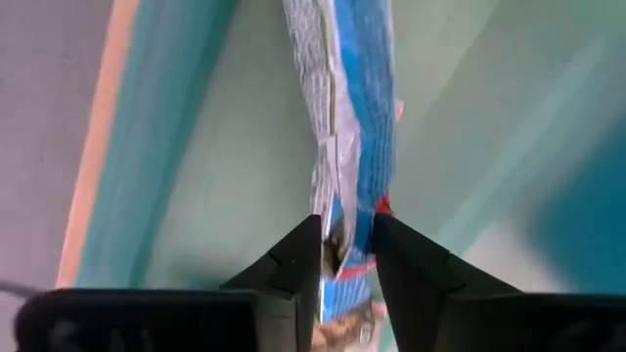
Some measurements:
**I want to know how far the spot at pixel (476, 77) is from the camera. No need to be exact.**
136 millimetres.

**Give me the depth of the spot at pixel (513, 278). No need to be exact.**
187 millimetres.

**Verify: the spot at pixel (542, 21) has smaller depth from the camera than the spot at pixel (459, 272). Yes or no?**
No.

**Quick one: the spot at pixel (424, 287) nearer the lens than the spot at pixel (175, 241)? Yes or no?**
Yes.

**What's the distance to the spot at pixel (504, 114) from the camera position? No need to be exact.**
144 millimetres.

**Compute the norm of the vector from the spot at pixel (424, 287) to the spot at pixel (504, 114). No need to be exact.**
114 millimetres.

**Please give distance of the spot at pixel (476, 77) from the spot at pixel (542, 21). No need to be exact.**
32 millimetres.

